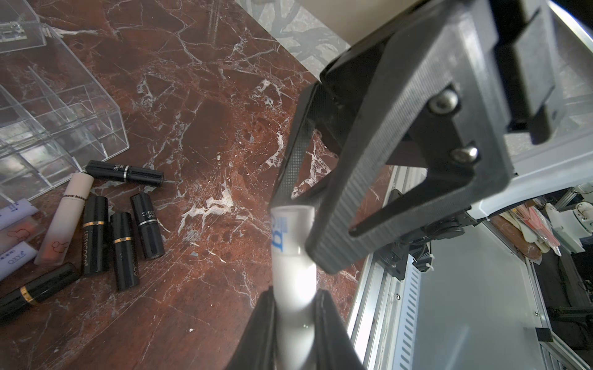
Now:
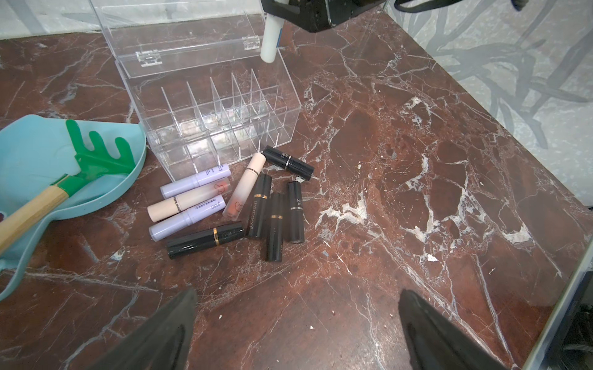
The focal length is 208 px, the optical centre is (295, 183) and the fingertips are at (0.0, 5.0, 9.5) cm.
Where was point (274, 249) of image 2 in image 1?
[126, 276]
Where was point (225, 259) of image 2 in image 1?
[56, 314]
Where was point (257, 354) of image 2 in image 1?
out of view
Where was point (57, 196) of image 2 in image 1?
out of view
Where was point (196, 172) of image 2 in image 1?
out of view
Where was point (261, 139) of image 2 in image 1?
[75, 155]
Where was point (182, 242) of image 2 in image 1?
out of view
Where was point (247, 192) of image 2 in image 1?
[70, 226]
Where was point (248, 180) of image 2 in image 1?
[68, 211]
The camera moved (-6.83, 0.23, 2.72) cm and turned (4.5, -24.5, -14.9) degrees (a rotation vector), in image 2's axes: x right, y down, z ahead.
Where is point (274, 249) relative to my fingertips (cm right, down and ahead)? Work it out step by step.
Match in image 1: (126, 276)
Lens distortion: small
Without the rotation = (126, 276) rotated by (-4.5, 24.5, 14.9) degrees = (222, 245)
Shift in x = 222 - 274 = -52 px
Pixels from centre = 222 - 295 = -73 px
Depth = (focal length × move right - pixels from centre × move ahead) / shift = (208 × (-6.83) - (-73) × 2.72) / (-52) = (-1420.64 - (-198.56)) / (-52) = -1222.08 / (-52) = 23.5 cm
Right of the camera ≈ -2.3 cm
Down from the camera ≈ 7.0 cm
Offset = (right, down, depth) - fingertips = (-2.3, 7.0, 23.5) - (0.0, 5.0, 9.5) = (-2.3, 2.0, 14.0) cm
Between the fingers? no
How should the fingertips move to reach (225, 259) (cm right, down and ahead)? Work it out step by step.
Match in image 1: (56, 314)
Lens distortion: small
Without the rotation = (56, 314) rotated by (-4.5, 24.5, 14.9) degrees = (178, 254)
Shift in x = 178 - 225 = -47 px
Pixels from centre = 178 - 295 = -117 px
Depth = (focal length × move right - pixels from centre × move ahead) / shift = (208 × (-6.83) - (-117) × 2.72) / (-47) = (-1420.64 - (-318.24)) / (-47) = -1102.4 / (-47) = 23.5 cm
Right of the camera ≈ -7.9 cm
Down from the camera ≈ 7.9 cm
Offset = (right, down, depth) - fingertips = (-7.9, 7.9, 23.5) - (0.0, 5.0, 9.5) = (-7.9, 2.9, 14.0) cm
Between the fingers? no
